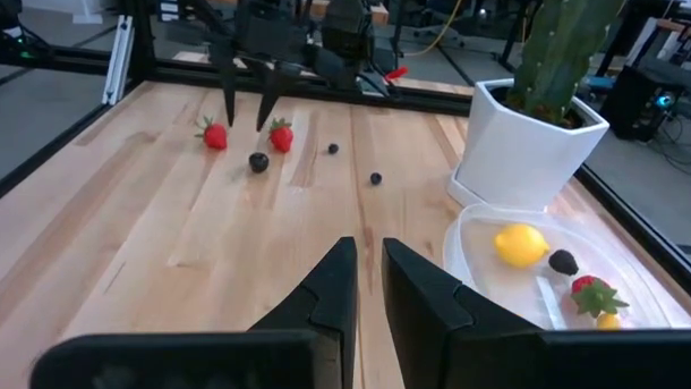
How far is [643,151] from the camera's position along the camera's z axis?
2.936 m

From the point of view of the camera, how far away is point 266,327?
59 mm

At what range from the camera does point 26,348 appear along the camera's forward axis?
0.256 meters

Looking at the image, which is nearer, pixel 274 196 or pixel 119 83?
pixel 274 196

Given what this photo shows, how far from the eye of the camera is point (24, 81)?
2.469 metres

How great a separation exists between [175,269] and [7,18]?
2.080 ft

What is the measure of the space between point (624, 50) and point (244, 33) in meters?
4.498

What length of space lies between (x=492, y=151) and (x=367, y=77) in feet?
1.160

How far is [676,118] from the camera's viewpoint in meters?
3.302

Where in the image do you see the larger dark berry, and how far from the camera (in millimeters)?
(257, 160), 464 millimeters

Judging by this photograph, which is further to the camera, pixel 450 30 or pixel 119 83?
pixel 450 30

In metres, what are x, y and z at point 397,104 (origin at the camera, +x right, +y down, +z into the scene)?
(0.096, -0.167, 0.695)

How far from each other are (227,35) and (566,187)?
505mm

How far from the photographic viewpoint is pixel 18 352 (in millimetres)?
253

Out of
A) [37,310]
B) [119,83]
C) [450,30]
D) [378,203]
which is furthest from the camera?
[450,30]

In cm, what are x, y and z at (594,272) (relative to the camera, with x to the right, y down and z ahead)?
(26.8, 8.4, 40.0)

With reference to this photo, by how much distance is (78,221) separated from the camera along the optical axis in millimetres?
359

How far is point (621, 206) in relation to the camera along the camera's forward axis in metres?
0.492
